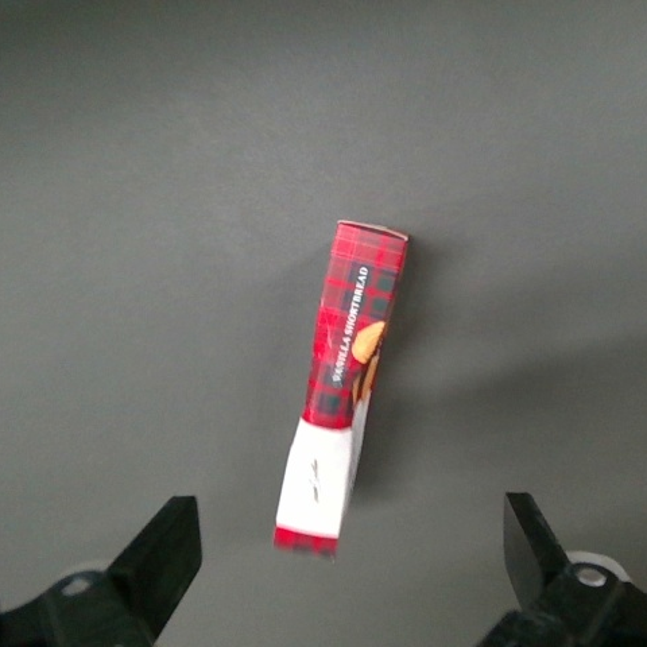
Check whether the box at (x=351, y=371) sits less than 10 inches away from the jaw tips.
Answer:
Yes.
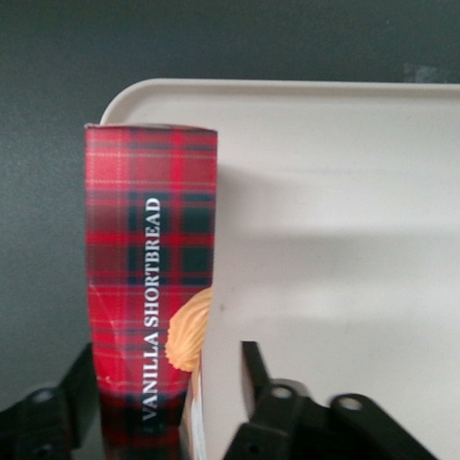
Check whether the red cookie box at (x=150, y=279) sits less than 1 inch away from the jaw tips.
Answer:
No.
